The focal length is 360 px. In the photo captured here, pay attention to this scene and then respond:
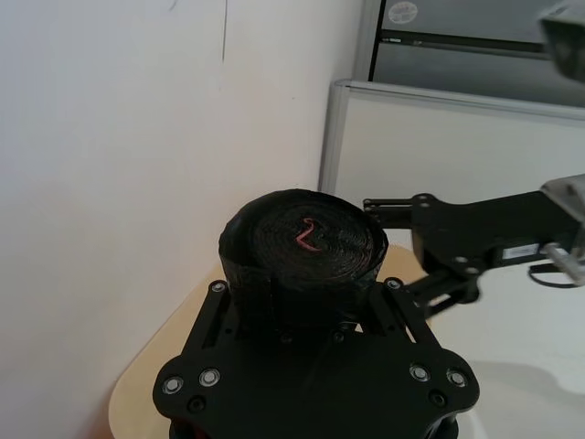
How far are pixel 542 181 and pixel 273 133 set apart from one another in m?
0.566

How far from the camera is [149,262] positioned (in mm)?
306

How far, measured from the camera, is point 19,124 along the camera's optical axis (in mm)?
175

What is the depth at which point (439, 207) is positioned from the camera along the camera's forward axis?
0.245 m

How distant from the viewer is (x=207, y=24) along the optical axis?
0.296 m

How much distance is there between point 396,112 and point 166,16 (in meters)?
0.576

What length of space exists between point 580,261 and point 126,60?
0.313 metres

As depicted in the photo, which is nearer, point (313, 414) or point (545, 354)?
point (313, 414)

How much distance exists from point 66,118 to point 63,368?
166 mm

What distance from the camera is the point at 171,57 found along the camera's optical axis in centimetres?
26.5

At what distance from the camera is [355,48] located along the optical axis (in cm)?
91.2

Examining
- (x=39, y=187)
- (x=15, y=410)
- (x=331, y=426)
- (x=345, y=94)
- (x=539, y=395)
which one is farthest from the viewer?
(x=345, y=94)

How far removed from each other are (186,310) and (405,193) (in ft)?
1.897

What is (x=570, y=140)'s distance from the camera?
66.8 centimetres

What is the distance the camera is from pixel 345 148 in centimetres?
79.8

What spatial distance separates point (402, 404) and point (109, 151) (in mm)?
221

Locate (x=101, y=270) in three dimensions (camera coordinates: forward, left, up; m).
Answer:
(0.254, 0.135, -0.035)

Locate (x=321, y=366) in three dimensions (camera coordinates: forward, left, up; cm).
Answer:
(11.4, -0.9, -4.6)

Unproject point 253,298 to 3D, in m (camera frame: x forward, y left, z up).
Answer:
(0.121, 0.013, -0.026)

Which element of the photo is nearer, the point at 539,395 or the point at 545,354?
the point at 539,395

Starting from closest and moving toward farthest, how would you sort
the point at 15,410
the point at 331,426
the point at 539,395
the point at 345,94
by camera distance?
the point at 331,426 → the point at 15,410 → the point at 539,395 → the point at 345,94

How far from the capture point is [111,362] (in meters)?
0.292

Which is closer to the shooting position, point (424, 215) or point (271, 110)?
point (424, 215)
